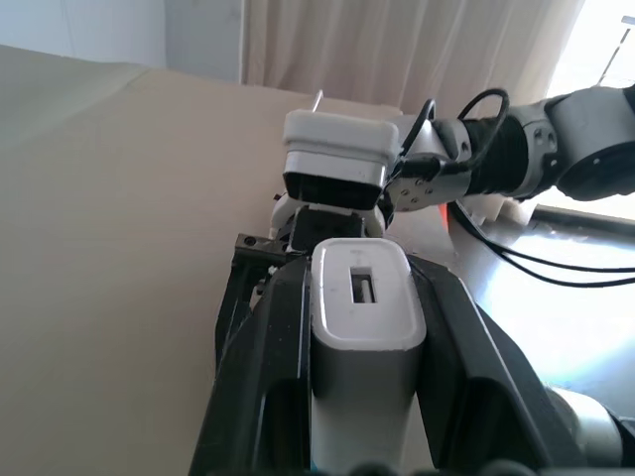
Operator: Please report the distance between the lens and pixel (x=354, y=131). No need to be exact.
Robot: about 6 in
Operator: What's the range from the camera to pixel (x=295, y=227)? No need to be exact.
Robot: about 8 in
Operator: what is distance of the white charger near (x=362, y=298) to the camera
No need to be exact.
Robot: about 3 in
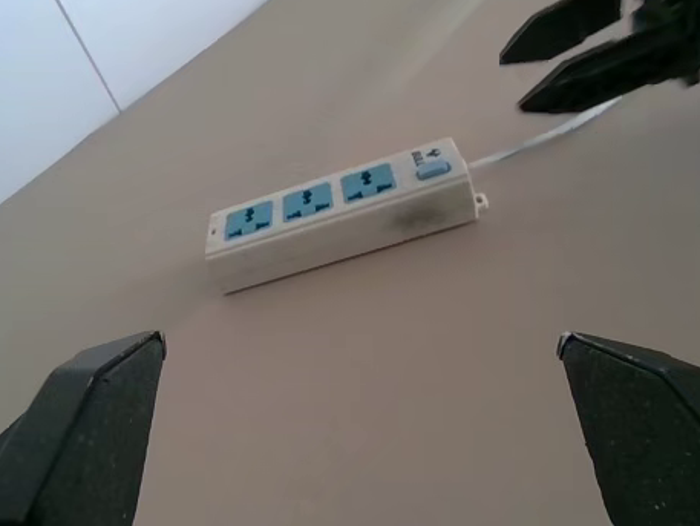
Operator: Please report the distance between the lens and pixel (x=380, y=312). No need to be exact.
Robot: about 14 in
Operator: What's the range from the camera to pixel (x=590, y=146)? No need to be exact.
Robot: about 17 in
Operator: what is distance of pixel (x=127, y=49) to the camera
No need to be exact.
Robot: about 32 in
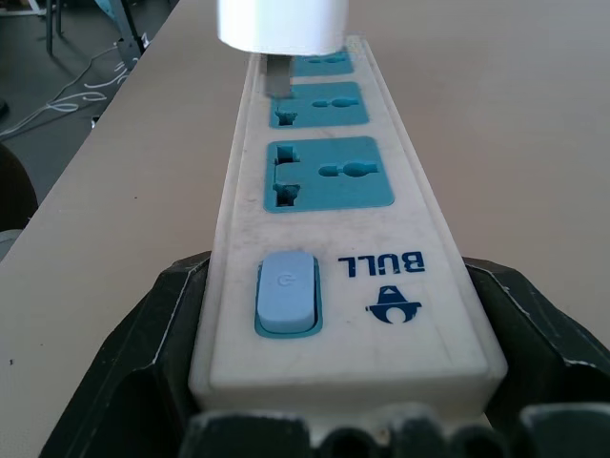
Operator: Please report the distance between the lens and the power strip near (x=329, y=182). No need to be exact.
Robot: about 4 in
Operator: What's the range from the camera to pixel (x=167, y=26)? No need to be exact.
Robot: about 14 in
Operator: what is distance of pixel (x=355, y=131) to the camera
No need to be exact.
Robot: about 5 in
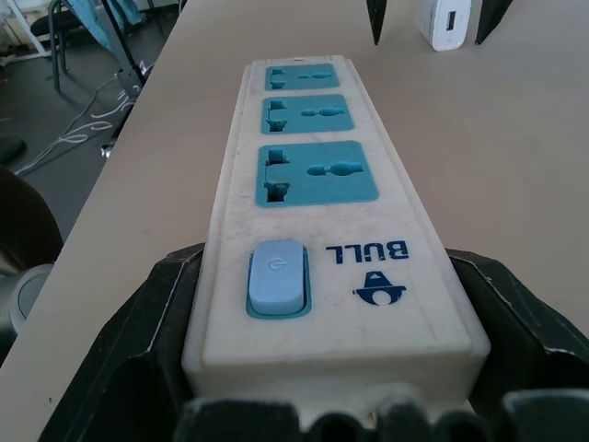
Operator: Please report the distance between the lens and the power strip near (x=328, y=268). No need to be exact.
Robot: about 3 in
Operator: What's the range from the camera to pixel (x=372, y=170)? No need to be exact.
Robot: about 4 in
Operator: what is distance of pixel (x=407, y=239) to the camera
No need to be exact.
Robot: about 3 in
